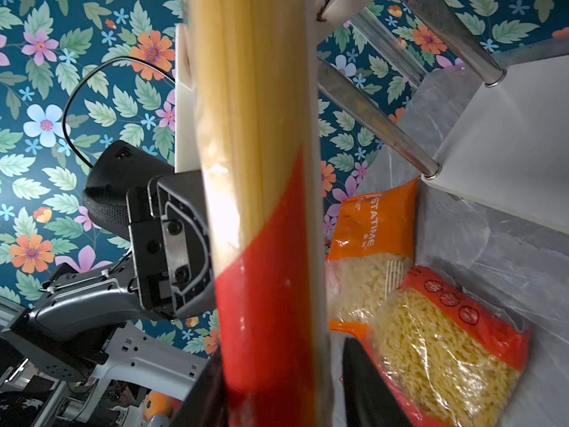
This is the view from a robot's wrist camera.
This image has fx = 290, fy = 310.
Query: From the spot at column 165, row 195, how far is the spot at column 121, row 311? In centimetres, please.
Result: Approx. 20.7 centimetres.
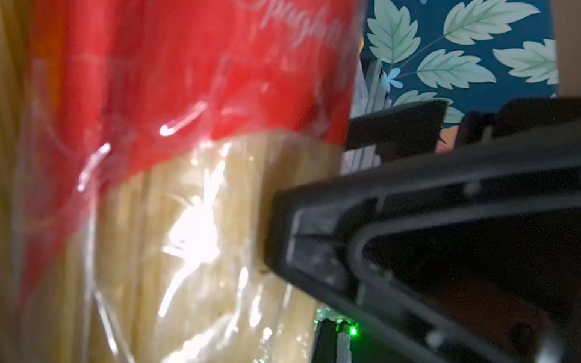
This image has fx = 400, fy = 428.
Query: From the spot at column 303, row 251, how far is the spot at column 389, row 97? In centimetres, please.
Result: Approx. 50.6 centimetres.
